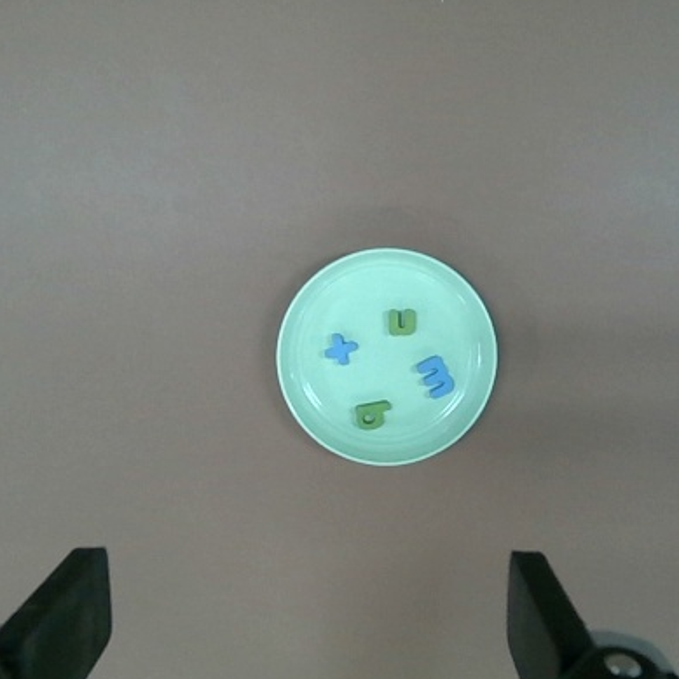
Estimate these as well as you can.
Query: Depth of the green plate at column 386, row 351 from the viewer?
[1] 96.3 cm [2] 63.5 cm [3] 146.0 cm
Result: 2
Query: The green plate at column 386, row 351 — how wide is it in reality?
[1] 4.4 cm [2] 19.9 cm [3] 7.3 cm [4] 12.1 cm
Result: 2
